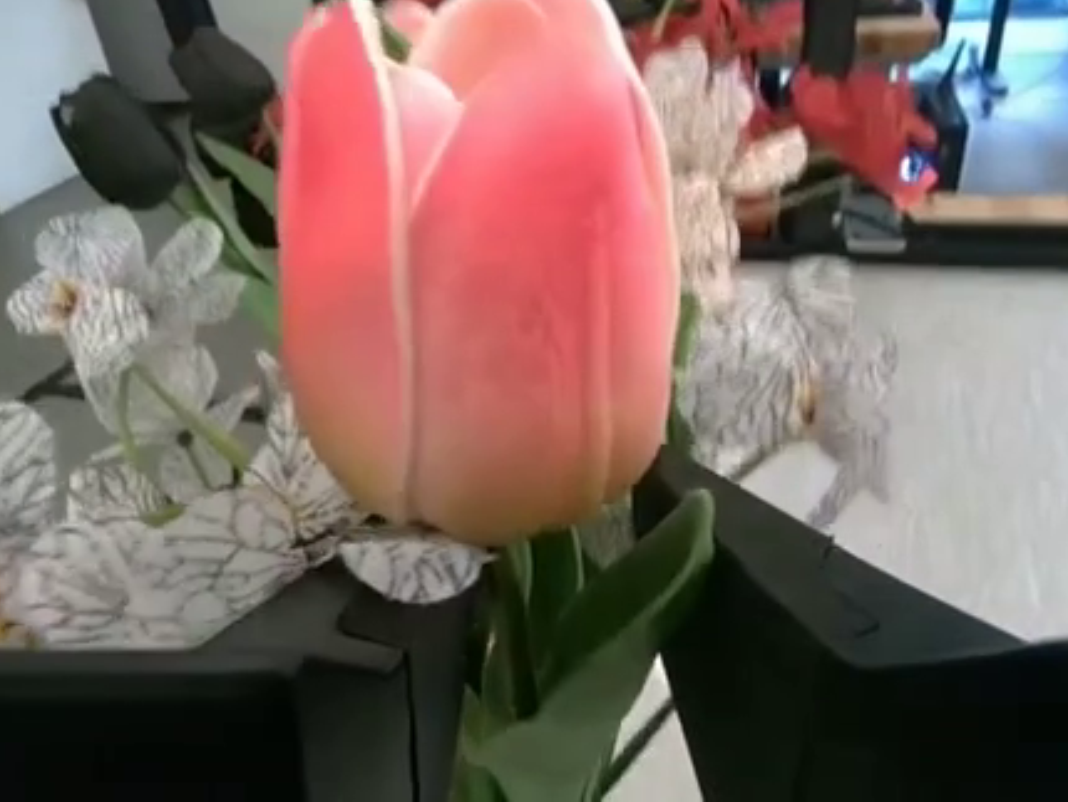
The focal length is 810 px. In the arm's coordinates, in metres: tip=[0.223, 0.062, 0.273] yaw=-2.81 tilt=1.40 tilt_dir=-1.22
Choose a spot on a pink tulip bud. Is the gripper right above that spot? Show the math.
Pink tulip bud: pixel (478, 244)
Spot straight below the gripper: (578, 488)
Offset right in the picture: about -0.008 m
Offset up in the picture: about -0.016 m (as if seen from straight overhead; perspective puts the point's pixel above the landing spot)
Picture right, in the arm's axes = (cos(yaw), sin(yaw)) = (cos(-2.81), sin(-2.81)) = (-0.946, -0.326)
Picture up, in the arm's axes = (-sin(yaw), cos(yaw)) = (0.326, -0.946)
Move = offset right * picture right + offset up * picture up = -0.008 * (-0.946, -0.326) + (-0.016) * (0.326, -0.946) = (0.002, 0.018) m
New position = tip + move = (0.223, 0.062) + (0.002, 0.018) = (0.225, 0.080) m
Length of the move = sqrt(0.002^2 + 0.018^2) = 0.018 m
Lined up (within 0.02 m)? 0.018 < 0.02, so yes
